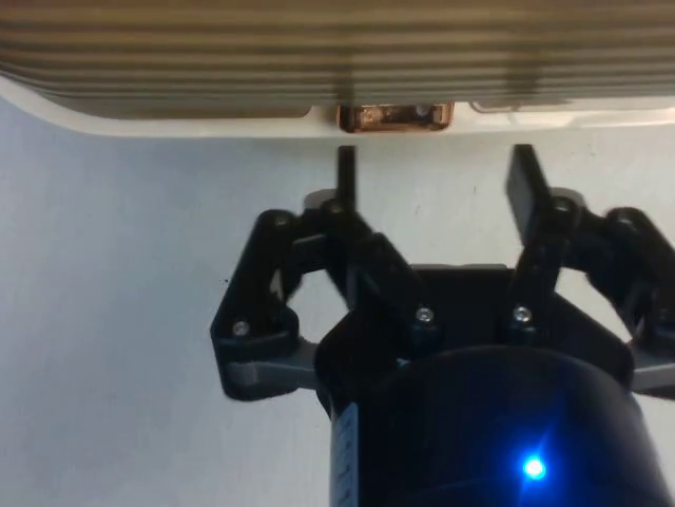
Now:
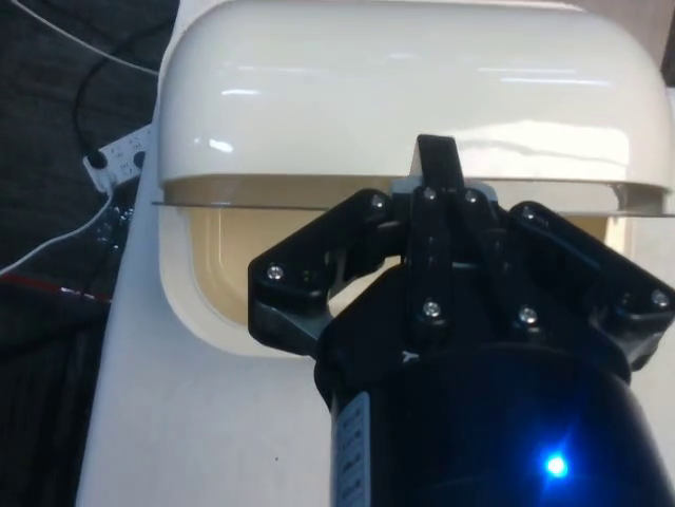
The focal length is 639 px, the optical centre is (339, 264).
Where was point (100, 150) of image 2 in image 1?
out of view
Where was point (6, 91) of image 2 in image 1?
out of view
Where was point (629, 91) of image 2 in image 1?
out of view
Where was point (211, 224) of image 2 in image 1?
out of view
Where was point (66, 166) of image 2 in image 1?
out of view
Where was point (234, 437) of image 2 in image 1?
[161, 253]
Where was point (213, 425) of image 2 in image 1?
[127, 236]
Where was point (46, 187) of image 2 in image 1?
out of view
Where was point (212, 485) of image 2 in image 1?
[140, 316]
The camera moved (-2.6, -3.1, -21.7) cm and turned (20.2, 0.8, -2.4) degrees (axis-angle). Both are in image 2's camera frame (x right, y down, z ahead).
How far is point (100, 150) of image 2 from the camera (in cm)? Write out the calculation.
Same point in image 1: out of view, so can't triangulate
Depth by eye ≈ 139.1 cm
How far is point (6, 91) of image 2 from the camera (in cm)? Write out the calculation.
Same point in image 1: out of view, so can't triangulate
Depth by eye ≈ 140.0 cm
